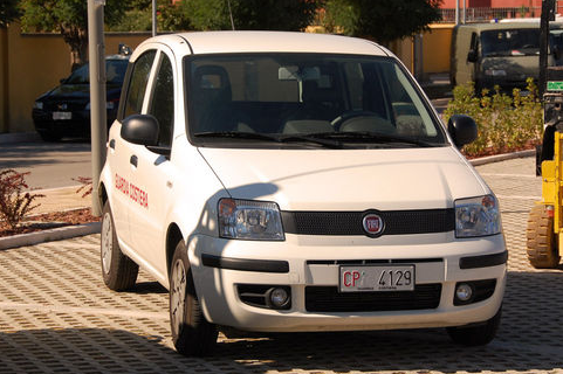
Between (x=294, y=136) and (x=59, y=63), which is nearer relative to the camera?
(x=294, y=136)

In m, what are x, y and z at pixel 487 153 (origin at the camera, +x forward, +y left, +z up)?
(21.18, -3.41, 0.55)

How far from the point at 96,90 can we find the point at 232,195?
22.5 ft

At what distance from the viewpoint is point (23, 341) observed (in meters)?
8.05

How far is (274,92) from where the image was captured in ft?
27.3

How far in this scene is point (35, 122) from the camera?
26.6 metres

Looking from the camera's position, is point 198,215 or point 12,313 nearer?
point 198,215

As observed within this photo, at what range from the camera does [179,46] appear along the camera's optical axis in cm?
864

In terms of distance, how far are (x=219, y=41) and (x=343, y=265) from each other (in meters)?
2.30

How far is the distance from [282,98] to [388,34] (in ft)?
120

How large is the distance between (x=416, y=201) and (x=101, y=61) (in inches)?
279

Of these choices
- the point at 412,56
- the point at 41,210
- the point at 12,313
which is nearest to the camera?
the point at 12,313

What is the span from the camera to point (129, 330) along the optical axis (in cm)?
841

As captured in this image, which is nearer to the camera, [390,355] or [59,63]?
[390,355]

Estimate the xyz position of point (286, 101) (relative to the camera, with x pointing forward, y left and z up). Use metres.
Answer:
(8.34, -0.03, 0.56)

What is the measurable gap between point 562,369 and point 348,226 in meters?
1.50

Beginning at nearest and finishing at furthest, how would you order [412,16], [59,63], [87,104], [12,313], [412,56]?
[12,313] → [87,104] → [59,63] → [412,16] → [412,56]

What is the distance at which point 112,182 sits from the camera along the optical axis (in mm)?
9631

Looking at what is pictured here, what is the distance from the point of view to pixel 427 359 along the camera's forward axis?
7.62 m

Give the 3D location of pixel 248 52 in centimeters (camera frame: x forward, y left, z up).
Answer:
(852, 22, 90)

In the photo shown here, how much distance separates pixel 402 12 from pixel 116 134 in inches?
1371

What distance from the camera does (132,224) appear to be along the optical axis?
29.0 feet

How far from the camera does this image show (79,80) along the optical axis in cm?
2744
